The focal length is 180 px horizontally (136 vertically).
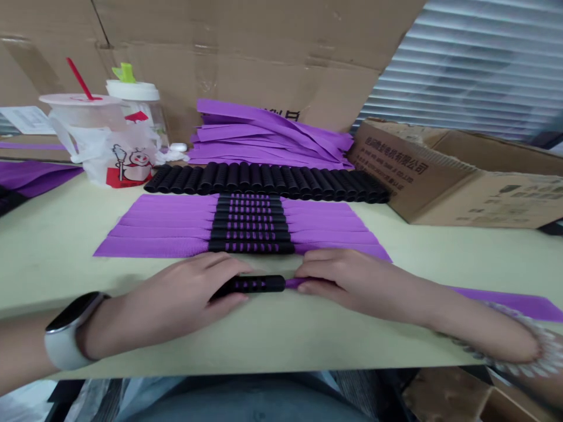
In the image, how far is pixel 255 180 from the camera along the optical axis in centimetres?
35.4

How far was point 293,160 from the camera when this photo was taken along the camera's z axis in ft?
1.65

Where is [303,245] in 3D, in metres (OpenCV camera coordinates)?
(0.030, 0.065, 0.272)

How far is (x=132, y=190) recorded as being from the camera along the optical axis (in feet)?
1.01

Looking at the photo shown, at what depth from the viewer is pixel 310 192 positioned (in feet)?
1.22

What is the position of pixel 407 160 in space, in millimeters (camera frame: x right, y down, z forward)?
(235, -128, 396)

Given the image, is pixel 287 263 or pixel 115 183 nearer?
pixel 287 263

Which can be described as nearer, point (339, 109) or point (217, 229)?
point (217, 229)

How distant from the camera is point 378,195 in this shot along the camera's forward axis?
1.361 feet

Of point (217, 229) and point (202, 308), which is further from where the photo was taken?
point (217, 229)

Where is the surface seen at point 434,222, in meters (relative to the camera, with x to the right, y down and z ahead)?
(0.273, 0.029, 0.386)

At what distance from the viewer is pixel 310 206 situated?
0.36 metres

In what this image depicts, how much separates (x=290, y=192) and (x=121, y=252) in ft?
0.97

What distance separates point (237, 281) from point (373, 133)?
20.82 inches

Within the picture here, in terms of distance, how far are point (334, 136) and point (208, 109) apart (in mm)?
326

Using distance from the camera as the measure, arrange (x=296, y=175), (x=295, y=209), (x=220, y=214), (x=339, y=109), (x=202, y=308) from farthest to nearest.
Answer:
1. (x=339, y=109)
2. (x=296, y=175)
3. (x=295, y=209)
4. (x=220, y=214)
5. (x=202, y=308)

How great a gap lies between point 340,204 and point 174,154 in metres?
0.40

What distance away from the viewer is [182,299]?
0.459 ft

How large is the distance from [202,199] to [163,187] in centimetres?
8.5

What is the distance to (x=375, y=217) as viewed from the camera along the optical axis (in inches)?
15.71

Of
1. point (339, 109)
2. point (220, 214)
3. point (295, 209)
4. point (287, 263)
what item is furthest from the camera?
point (339, 109)

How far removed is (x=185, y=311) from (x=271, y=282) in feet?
0.30

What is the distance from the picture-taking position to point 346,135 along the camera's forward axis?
1.794ft
